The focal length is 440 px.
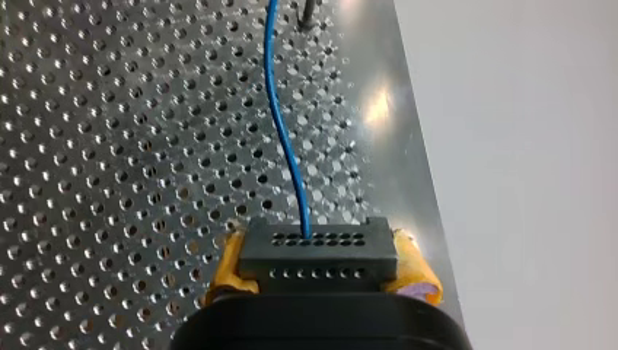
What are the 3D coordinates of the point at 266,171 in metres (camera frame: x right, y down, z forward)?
(-0.034, -0.012, 0.334)

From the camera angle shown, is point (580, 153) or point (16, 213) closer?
point (16, 213)

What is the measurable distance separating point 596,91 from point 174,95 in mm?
351

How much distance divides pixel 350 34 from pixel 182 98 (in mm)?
142

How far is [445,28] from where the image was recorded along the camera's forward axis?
1.198ft

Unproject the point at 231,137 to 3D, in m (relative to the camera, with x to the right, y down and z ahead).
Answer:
(-0.061, -0.038, 0.334)

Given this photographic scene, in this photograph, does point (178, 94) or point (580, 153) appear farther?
point (580, 153)

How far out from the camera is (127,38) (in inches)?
13.15

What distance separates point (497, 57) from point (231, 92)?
0.223 meters

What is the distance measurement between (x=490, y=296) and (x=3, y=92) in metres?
0.399

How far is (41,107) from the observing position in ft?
1.057

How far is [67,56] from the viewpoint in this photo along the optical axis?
0.328m

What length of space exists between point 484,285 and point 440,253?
45 mm

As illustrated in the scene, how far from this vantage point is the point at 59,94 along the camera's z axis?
1.064 feet

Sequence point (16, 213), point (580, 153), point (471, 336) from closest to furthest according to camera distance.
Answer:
point (16, 213) → point (471, 336) → point (580, 153)

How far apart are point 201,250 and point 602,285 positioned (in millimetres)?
323

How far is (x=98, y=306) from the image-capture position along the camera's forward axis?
315mm

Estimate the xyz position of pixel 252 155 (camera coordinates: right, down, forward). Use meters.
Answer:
(-0.045, -0.025, 0.336)

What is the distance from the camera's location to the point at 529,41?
373mm

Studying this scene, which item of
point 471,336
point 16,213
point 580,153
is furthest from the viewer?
point 580,153

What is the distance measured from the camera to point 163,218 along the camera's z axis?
323mm

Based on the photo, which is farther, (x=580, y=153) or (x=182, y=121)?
(x=580, y=153)

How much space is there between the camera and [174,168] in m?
0.330
